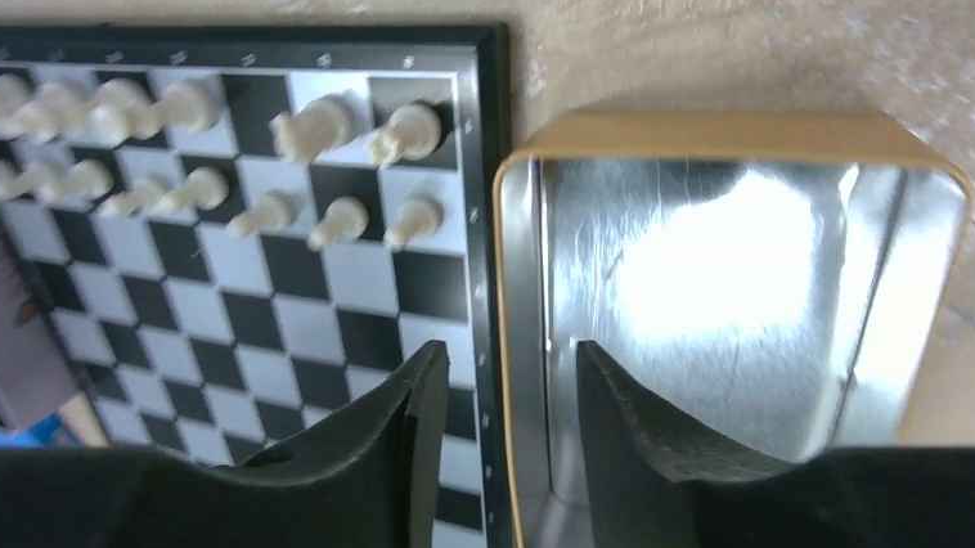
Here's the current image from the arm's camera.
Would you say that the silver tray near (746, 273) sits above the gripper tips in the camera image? yes
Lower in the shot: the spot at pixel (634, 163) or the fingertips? the fingertips
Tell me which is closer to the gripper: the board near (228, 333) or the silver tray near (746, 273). the silver tray
